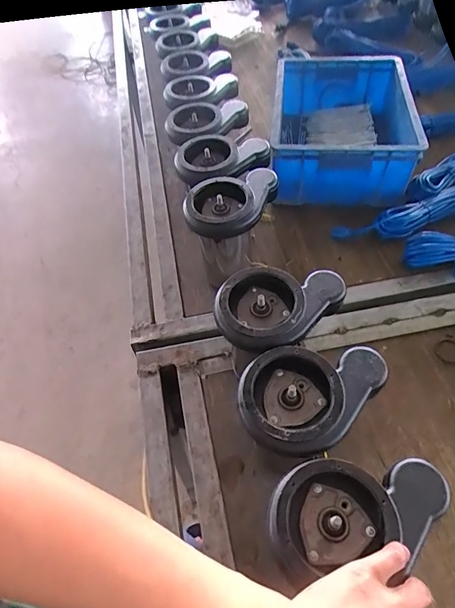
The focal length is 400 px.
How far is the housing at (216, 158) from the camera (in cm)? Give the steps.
Edge pixels: (174, 166), (269, 145)
True size ≈ 17.8 cm
Size in pixels = √((269 - 174)² + (166 - 145)²) = 97 px
Depth = focal length · true size / size in pixels = 400 · 17.8 / 97 = 73.4 cm
